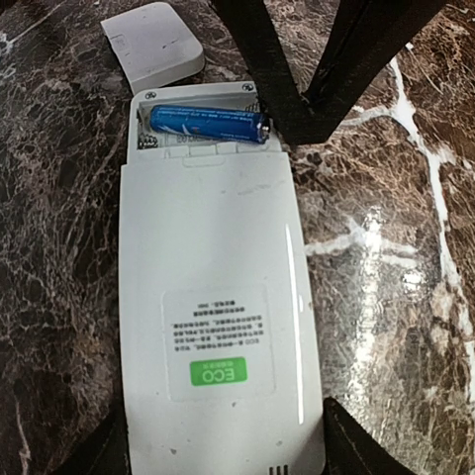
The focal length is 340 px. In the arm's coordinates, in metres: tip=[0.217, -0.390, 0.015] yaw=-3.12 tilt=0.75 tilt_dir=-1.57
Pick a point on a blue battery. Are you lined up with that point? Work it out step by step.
Blue battery: at (223, 124)
Going straight down, the gripper lands at: (228, 418)
Offset right in the picture ≈ 0.000 m
Offset up in the picture ≈ 0.090 m
Picture right, in the arm's axes = (cos(yaw), sin(yaw)) = (cos(-3.12), sin(-3.12)) = (-1.000, -0.022)
Picture up, in the arm's axes = (-sin(yaw), cos(yaw)) = (0.022, -1.000)
Move = offset right × picture right + offset up × picture up = 0.000 × (-1.000, -0.022) + 0.090 × (0.022, -1.000) = (0.002, -0.090) m
Goal = tip + move = (0.217, -0.390) + (0.002, -0.090) = (0.219, -0.480) m
Length of the move = √(0.002² + (-0.090)²) = 0.090 m
Lined up (within 0.02 m)? 0.090 ≥ 0.02, so no
